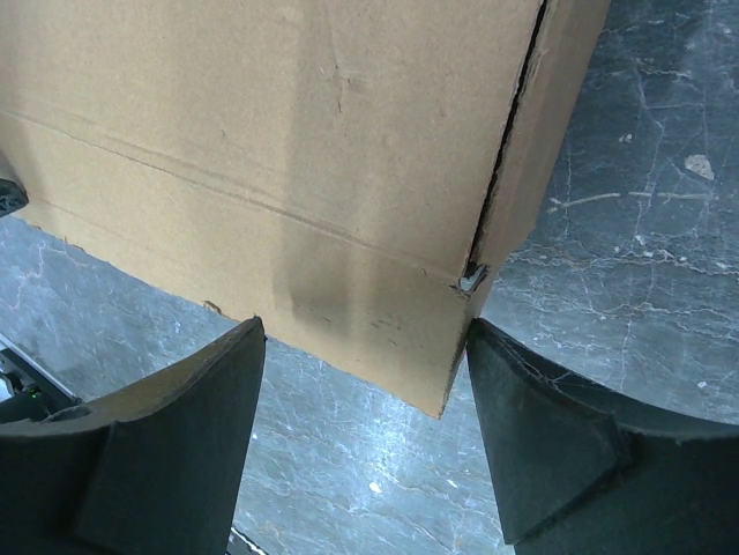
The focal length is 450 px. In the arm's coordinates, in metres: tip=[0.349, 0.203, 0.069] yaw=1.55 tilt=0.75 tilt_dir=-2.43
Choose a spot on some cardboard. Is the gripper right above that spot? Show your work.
Cardboard: pixel (327, 168)
Going straight down, the gripper lands at: (363, 329)
Offset right in the picture ≈ -0.005 m
Offset up in the picture ≈ 0.053 m
Picture right, in the arm's axes = (cos(yaw), sin(yaw)) = (cos(1.55), sin(1.55)) = (0.021, 1.000)
Picture up, in the arm's axes = (-sin(yaw), cos(yaw)) = (-1.000, 0.021)
Move = offset right × picture right + offset up × picture up = -0.005 × (0.021, 1.000) + 0.053 × (-1.000, 0.021) = (-0.053, -0.004) m
Goal = tip + move = (0.349, 0.203) + (-0.053, -0.004) = (0.296, 0.199) m
Distance to move = √((-0.053)² + (-0.004)²) = 0.053 m
Lined up (within 0.02 m)? 0.053 ≥ 0.02, so no
